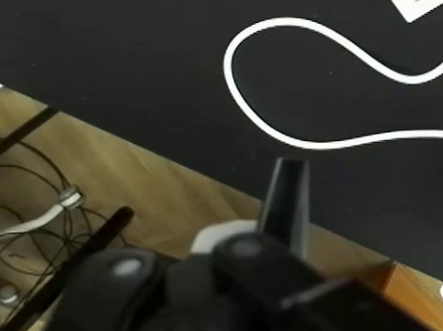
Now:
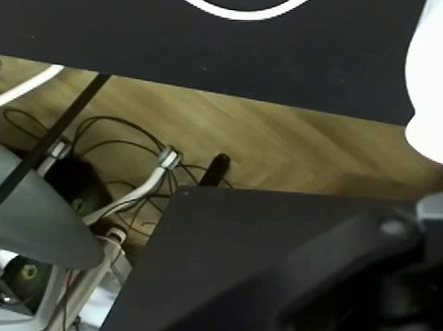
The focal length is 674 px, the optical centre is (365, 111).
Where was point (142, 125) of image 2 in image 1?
[53, 158]
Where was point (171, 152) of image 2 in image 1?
[75, 193]
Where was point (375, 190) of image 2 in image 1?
hidden
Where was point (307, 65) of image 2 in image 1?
[325, 190]
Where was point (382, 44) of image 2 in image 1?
[394, 193]
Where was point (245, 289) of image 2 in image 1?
on the gripper
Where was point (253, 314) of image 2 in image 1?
on the gripper
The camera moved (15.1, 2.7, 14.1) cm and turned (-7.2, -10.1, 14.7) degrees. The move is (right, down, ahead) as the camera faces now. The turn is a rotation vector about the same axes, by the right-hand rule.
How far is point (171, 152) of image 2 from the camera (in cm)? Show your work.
Match in image 1: (75, 193)
Lens distortion: small
Without the rotation = (75, 193) rotated by (7.2, 10.1, -14.7) degrees = (226, 158)
Shift in x = 226 − 171 = 55 px
Pixels from centre = 226 − 365 = -139 px
Depth = (focal length × move right − pixels from centre × move ahead) ÷ shift = (674 × 15.1 − (-139) × 14.1) ÷ 55 = (10177.4 − (-1959.9)) ÷ 55 = 12137.3 ÷ 55 = 220.7 cm
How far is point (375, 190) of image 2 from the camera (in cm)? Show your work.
Match in image 1: hidden, so can't triangulate
Depth ≈ 203.5 cm
